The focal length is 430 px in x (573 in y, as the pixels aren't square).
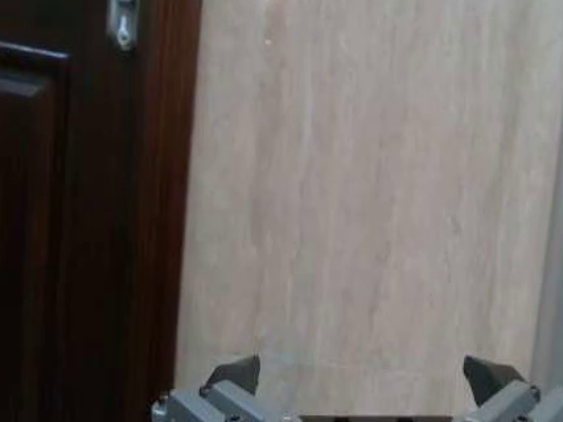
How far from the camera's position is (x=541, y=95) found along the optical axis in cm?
57.9

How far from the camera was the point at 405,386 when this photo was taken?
59.3 centimetres

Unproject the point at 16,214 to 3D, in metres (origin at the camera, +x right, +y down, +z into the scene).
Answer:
(-0.372, 0.005, 0.667)

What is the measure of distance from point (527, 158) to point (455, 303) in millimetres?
192

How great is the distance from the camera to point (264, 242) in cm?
57.4

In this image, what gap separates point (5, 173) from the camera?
26.08 inches

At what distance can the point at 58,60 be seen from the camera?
65.4 centimetres

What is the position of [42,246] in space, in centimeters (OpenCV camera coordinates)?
(-34.0, 4.0, 67.0)

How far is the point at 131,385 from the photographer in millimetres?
562

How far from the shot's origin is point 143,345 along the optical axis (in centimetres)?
55.6

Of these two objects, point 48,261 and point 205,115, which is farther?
point 48,261

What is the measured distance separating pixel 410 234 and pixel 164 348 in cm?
34.1

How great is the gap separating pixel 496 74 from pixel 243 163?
1.196 ft

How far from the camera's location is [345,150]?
0.572 meters

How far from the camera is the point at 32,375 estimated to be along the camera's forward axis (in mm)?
682

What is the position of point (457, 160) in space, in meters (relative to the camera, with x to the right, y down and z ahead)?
(0.250, -0.054, 0.579)

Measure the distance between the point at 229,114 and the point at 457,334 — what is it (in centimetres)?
39.4

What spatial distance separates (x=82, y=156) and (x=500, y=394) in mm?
642

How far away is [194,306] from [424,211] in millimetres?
326

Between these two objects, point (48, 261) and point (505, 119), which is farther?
point (48, 261)
